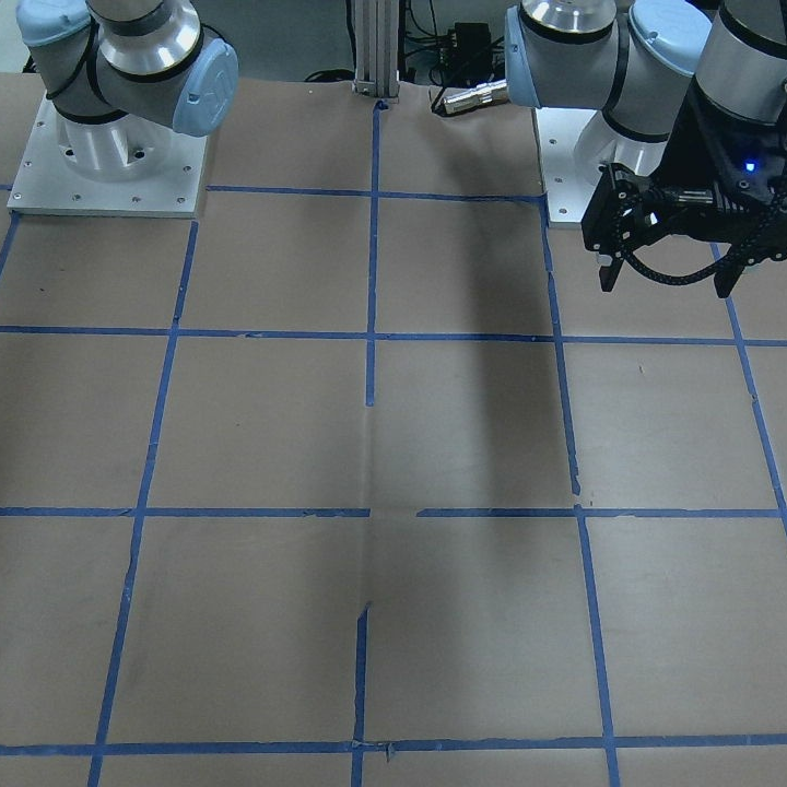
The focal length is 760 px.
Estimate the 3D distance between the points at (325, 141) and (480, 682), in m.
0.80
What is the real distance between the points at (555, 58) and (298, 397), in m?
0.52
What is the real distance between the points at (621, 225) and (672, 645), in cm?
46.5
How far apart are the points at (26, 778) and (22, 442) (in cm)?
35.9
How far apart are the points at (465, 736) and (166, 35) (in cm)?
79.7
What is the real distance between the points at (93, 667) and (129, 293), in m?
0.47
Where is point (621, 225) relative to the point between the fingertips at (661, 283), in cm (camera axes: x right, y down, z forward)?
-4.2, -3.7, -3.9
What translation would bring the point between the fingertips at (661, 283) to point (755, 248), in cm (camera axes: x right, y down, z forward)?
5.3, -1.8, -4.9
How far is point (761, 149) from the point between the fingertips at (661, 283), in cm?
17.0
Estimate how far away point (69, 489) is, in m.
0.85
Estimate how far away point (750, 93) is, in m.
0.43
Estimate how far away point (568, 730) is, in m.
0.75
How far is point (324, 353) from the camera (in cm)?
95.1
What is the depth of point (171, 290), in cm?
99.3
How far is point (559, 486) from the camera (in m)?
0.88
